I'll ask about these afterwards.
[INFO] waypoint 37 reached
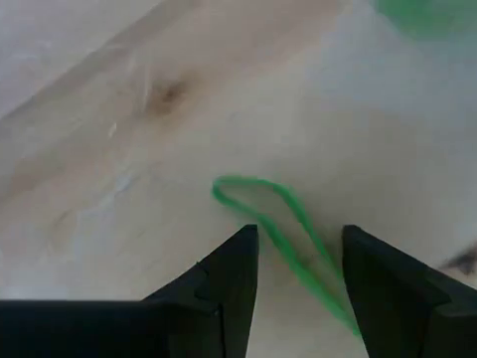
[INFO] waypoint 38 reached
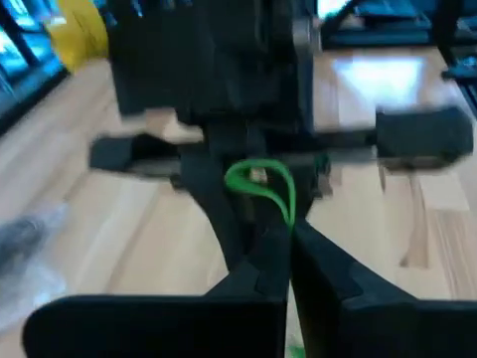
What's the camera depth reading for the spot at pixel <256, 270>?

about 69 millimeters

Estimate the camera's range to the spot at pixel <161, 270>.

about 331 millimeters

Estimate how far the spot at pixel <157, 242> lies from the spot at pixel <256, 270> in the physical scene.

about 307 millimeters

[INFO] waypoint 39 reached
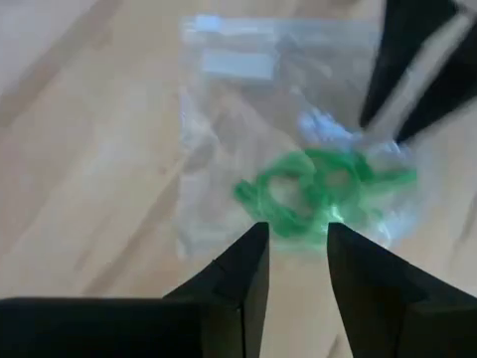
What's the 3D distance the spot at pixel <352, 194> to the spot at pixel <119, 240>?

about 138 millimeters

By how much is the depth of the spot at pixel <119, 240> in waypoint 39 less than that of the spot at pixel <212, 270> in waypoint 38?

142 millimeters

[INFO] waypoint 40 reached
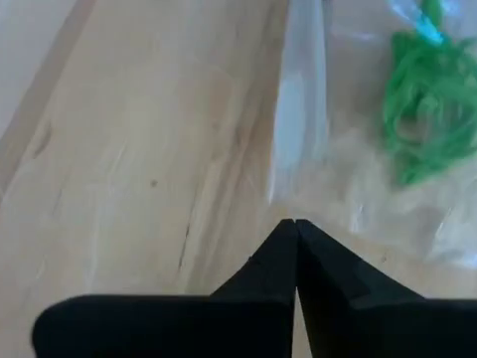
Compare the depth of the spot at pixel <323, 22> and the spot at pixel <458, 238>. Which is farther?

the spot at pixel <323, 22>

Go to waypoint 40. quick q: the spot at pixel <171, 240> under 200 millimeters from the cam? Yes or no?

yes

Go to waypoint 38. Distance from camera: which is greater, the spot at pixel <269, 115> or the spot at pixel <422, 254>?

the spot at pixel <422, 254>

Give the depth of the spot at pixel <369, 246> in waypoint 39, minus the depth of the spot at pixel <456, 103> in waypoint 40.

-61 millimeters

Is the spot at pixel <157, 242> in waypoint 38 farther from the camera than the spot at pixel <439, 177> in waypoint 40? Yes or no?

yes

